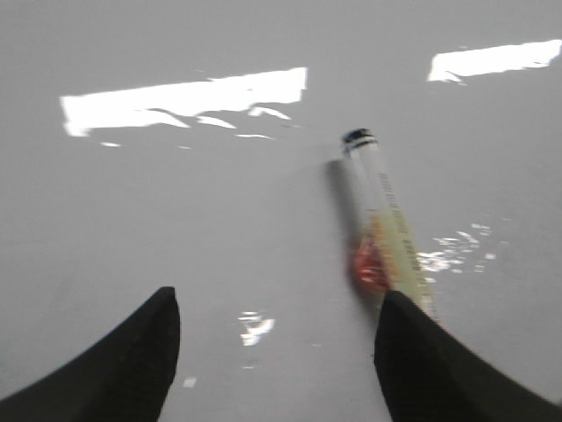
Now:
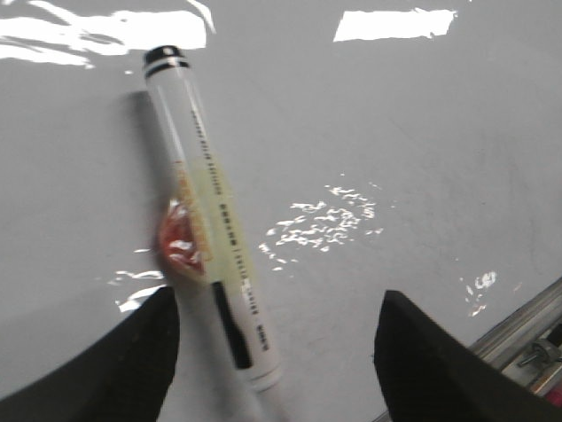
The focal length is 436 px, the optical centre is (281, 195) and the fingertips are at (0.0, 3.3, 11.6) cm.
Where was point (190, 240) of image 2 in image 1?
[380, 267]
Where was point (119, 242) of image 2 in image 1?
[325, 268]
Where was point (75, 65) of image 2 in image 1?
[290, 145]
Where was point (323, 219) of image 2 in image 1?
[470, 252]
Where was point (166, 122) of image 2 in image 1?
[361, 182]
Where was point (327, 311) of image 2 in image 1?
[480, 330]
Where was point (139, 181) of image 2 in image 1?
[335, 224]
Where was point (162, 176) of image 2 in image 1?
[351, 221]
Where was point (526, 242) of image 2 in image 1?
out of view
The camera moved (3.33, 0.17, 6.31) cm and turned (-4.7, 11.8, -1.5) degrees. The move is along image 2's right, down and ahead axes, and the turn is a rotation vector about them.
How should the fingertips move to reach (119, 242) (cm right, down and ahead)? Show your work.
Same point in image 1: (325, 268)
Lens distortion: small
Corrected for the turn = (325, 268) rotated by (4.7, -11.8, 1.5) degrees = (233, 232)
Parallax in x = 233 − 119 = 114 px
Pixels from centre = 233 − 281 = -48 px
Depth = (focal length × move right − pixels from centre × move ahead) ÷ parallax = (436 × 3.33 − (-48) × 6.31) ÷ 114 = (1451.88 − (-302.88)) ÷ 114 = 1754.76 ÷ 114 = 15.4 cm
Right of the camera = (x − centre x) × depth ÷ focal length = (119 − 281) × 15.4 ÷ 436 = -5.7 cm
Down from the camera = (y − centre y) × depth ÷ focal length = (242 − 195) × 15.4 ÷ 436 = 1.7 cm
Offset = (right, down, depth) − fingertips = (-5.7, 1.7, 15.4) − (0.0, 3.3, 11.6) = (-5.7, -1.6, 3.8) cm
Would closing now pinch that exact spot? no
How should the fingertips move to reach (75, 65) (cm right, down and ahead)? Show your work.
Same point in image 1: (290, 145)
Lens distortion: small
Corrected for the turn = (290, 145) rotated by (4.7, -11.8, 1.5) degrees = (201, 106)
Parallax in x = 201 − 75 = 126 px
Pixels from centre = 201 − 281 = -80 px
Depth = (focal length × move right − pixels from centre × move ahead) ÷ parallax = (436 × 3.33 − (-80) × 6.31) ÷ 126 = (1451.88 − (-504.8)) ÷ 126 = 1956.68 ÷ 126 = 15.5 cm
Right of the camera = (x − centre x) × depth ÷ focal length = (75 − 281) × 15.5 ÷ 436 = -7.3 cm
Down from the camera = (y − centre y) × depth ÷ focal length = (65 − 195) × 15.5 ÷ 436 = -4.6 cm
Offset = (right, down, depth) − fingertips = (-7.3, -4.6, 15.5) − (0.0, 3.3, 11.6) = (-7.3, -7.9, 3.9) cm
Would closing now pinch that exact spot? no
